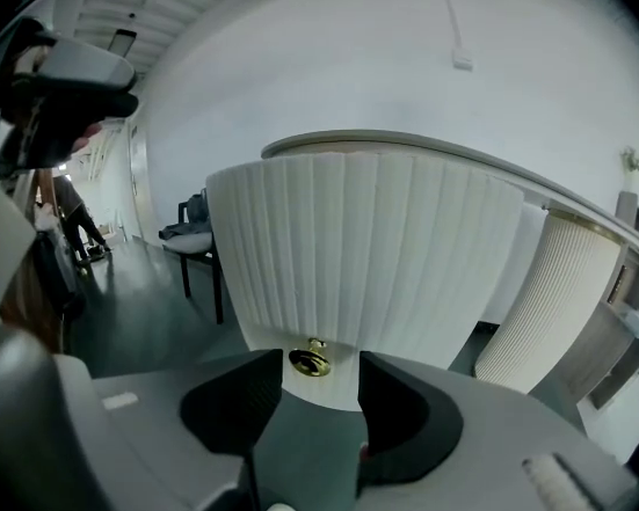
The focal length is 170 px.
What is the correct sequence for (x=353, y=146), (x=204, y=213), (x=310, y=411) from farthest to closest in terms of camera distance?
(x=204, y=213) > (x=310, y=411) > (x=353, y=146)

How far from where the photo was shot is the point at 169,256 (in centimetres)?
162.4

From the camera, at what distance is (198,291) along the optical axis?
1.108 m

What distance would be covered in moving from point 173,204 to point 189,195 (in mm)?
394

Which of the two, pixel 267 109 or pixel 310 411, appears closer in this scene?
pixel 310 411

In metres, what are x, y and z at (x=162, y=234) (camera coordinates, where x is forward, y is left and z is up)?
(0.799, 0.887, 0.131)

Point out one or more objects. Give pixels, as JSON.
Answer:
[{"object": "brass knob", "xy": [310, 359]}, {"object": "ribbed white pedestal", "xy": [561, 297]}]

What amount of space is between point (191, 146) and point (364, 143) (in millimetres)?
1620

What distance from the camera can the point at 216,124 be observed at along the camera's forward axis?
971mm

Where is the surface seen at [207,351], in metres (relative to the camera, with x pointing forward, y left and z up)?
(0.685, 0.545, -0.456)

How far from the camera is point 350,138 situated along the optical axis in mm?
204

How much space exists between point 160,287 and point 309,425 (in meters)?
1.440

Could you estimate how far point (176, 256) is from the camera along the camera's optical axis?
1.617 m

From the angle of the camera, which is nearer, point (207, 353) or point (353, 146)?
point (353, 146)

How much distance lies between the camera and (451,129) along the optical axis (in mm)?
538

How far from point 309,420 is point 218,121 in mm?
1727

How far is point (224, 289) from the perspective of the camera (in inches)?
45.40

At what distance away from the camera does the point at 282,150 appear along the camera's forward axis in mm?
257
